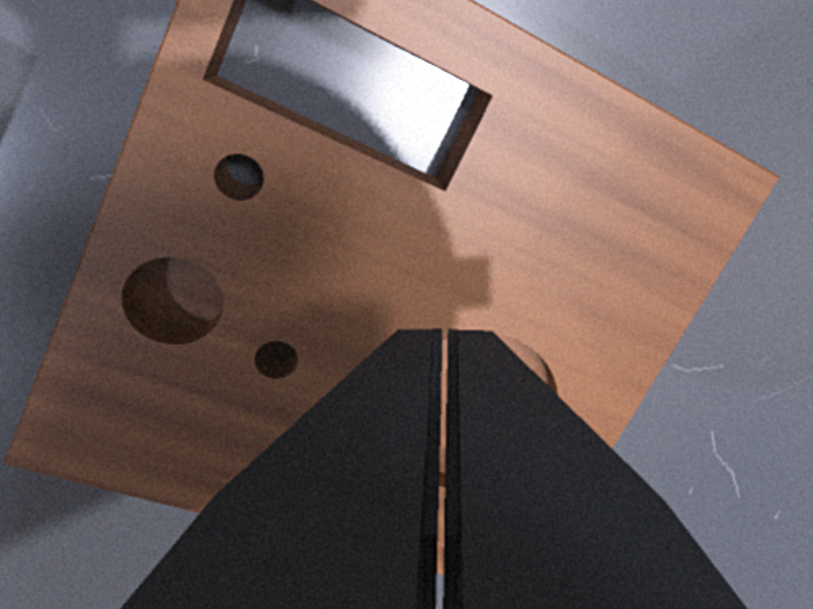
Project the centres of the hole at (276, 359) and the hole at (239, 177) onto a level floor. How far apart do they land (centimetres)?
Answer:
about 4 cm
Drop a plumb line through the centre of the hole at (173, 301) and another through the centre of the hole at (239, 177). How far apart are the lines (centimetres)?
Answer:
about 3 cm
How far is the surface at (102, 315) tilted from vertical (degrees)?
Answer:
about 90°
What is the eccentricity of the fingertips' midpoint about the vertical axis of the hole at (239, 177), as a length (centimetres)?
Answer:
about 4 cm
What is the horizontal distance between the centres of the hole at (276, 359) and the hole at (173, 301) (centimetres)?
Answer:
about 2 cm
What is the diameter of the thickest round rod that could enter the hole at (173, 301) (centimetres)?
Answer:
about 2 cm
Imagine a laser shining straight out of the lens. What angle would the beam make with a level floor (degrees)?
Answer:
about 66°
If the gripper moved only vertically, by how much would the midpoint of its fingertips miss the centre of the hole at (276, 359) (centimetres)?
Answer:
about 3 cm
